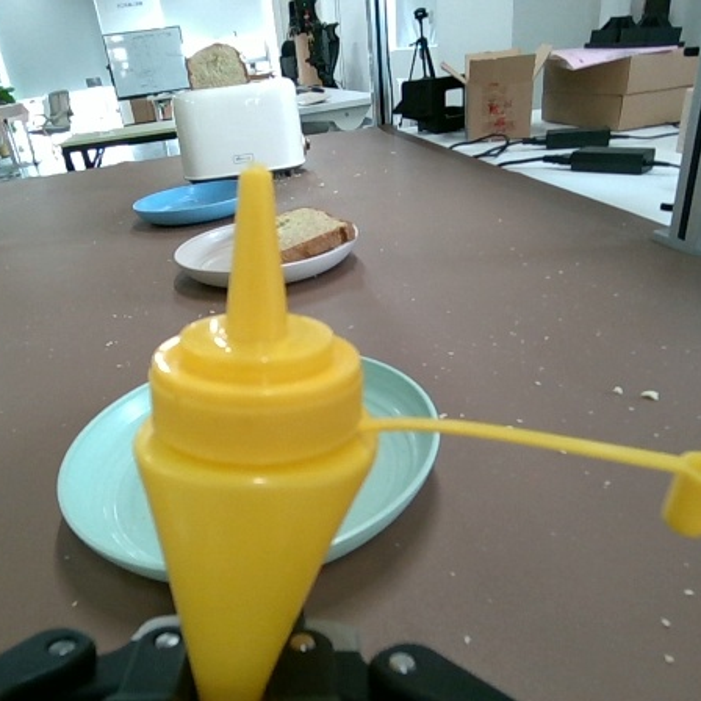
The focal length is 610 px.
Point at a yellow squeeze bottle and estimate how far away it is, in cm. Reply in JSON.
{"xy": [252, 449], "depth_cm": 9.7}
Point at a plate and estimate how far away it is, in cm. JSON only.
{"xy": [100, 488], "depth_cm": 31.7}
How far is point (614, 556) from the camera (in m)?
0.255
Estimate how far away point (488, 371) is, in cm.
40.4
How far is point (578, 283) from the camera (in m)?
0.521
